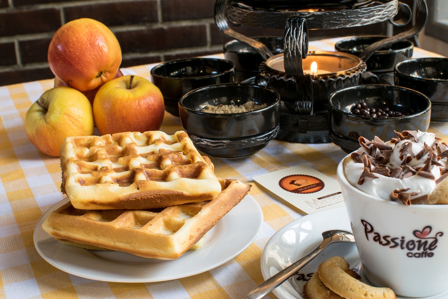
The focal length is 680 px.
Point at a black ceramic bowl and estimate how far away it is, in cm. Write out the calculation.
Location: (230, 124)
Edges: (180, 120), (278, 119)
Apparent size = sqrt((278 - 180)**2 + (120 - 119)**2) = 98 px
Physical size ~ 10.7 cm
Distance = focal length * physical size / apparent size = 680 * 10.7 / 98 = 74.2 cm
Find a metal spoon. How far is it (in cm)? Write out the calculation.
Location: (300, 263)
Edges: (248, 298), (347, 231)
Apparent size = sqrt((347 - 248)**2 + (298 - 231)**2) = 120 px
Physical size ~ 9.0 cm
Distance = focal length * physical size / apparent size = 680 * 9.0 / 120 = 51.0 cm
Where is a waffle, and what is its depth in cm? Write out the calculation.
Location: (144, 224)
Edges: (51, 235), (246, 194)
Apparent size = sqrt((246 - 51)**2 + (235 - 194)**2) = 199 px
Physical size ~ 16.2 cm
Distance = focal length * physical size / apparent size = 680 * 16.2 / 199 = 55.4 cm
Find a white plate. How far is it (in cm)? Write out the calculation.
Location: (152, 268)
Edges: (44, 259), (256, 236)
Apparent size = sqrt((256 - 44)**2 + (259 - 236)**2) = 213 px
Physical size ~ 17.3 cm
Distance = focal length * physical size / apparent size = 680 * 17.3 / 213 = 55.2 cm
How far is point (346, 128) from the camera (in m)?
0.723
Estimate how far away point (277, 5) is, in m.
0.861
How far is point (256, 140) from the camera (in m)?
0.745
